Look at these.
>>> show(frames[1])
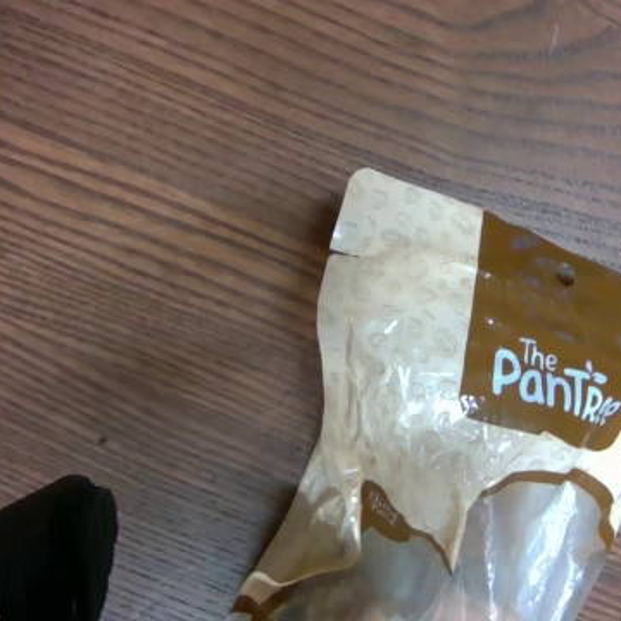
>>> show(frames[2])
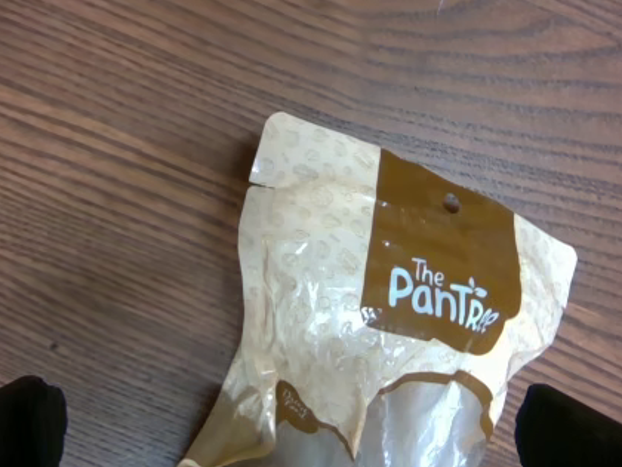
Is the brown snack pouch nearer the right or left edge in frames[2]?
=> Right
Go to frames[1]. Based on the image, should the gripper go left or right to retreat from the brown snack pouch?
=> Left
